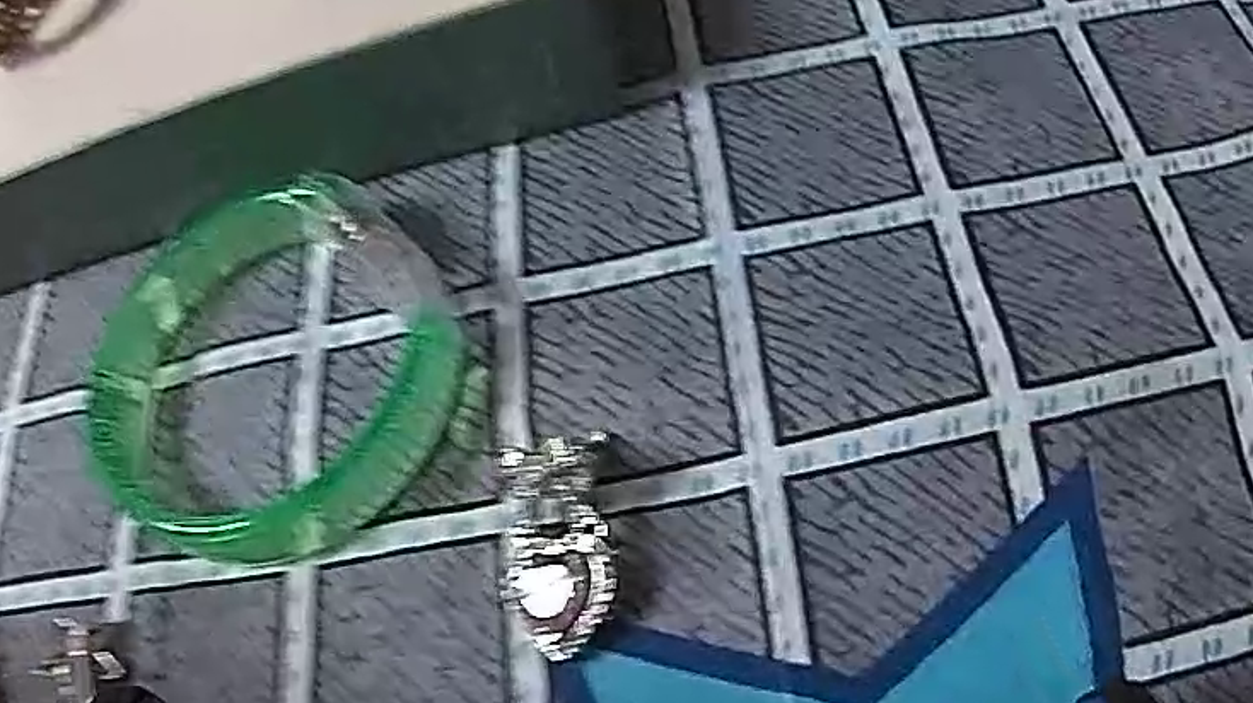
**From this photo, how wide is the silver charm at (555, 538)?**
0.7 in

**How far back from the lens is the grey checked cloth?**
7.2 in

